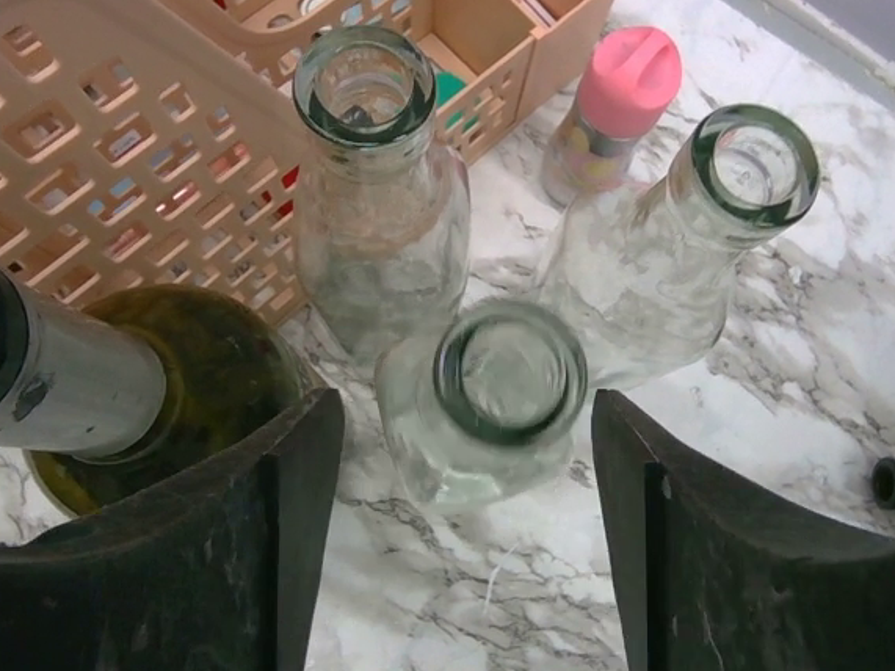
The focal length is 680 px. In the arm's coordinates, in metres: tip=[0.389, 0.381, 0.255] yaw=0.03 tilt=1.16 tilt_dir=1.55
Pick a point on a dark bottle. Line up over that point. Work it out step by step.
Dark bottle: pixel (127, 388)
Spot straight below the gripper: (470, 404)
Offset right in the picture ≈ -0.070 m
Offset up in the picture ≈ 0.002 m
Picture right, in the arm's axes = (cos(yaw), sin(yaw)) = (cos(0.03), sin(0.03)) = (1.000, 0.030)
Picture up, in the arm's axes = (-sin(yaw), cos(yaw)) = (-0.030, 1.000)
Move = offset right · picture right + offset up · picture up = -0.070 · (1.000, 0.030) + 0.002 · (-0.030, 1.000) = (-0.070, 0.000) m
Target = tip + move = (0.389, 0.381) + (-0.070, 0.000) = (0.319, 0.381) m
Distance to move = √((-0.070)² + 0.000²) = 0.070 m
Already lined up (within 0.02 m)? 0.070 ≥ 0.02, so no
